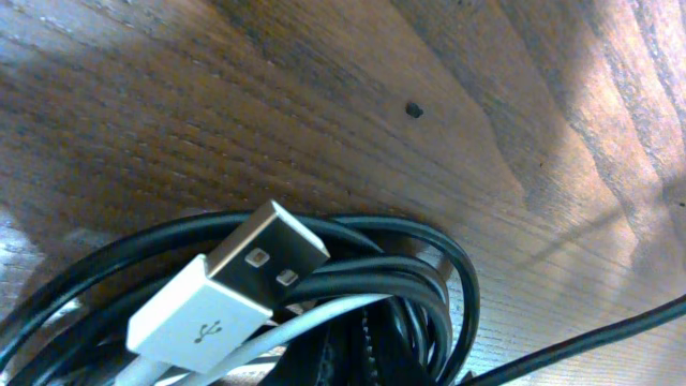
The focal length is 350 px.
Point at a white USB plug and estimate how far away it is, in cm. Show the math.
Location: (210, 307)
Edges: (151, 362), (301, 224)
Span in the image = √((301 - 151)² + (362 - 224)²) = 204 px
Real span ≈ 3.4 cm
Depth = focal length × real span / span in the image = 350 × 3.4 / 204 = 5.8 cm
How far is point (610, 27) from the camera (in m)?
0.078
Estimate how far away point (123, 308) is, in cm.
6.3
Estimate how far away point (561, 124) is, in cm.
8.9
